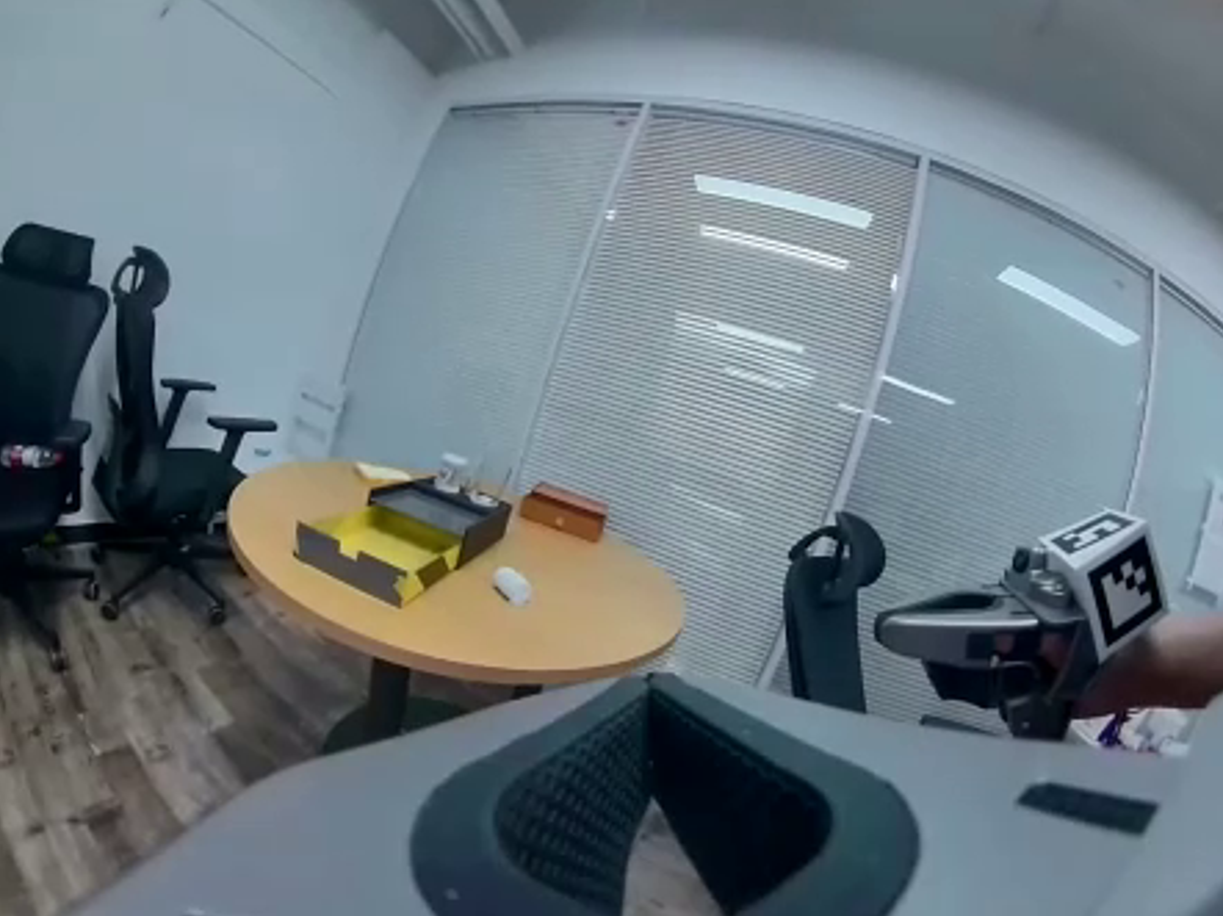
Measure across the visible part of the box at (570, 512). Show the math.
True size ≈ 23.2 cm
Endpoints: (526, 498), (605, 524)
Size in the image = √((605 − 526)² + (524 − 498)²) = 83 px
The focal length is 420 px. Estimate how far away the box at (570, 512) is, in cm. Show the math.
Depth = focal length × true size / size in the image = 420 × 23.2 / 83 = 117.4 cm
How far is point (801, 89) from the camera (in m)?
1.26
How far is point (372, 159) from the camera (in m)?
1.64
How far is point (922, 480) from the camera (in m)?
1.16
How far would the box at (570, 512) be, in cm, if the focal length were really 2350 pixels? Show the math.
Depth = focal length × true size / size in the image = 2350 × 23.2 / 83 = 656.9 cm
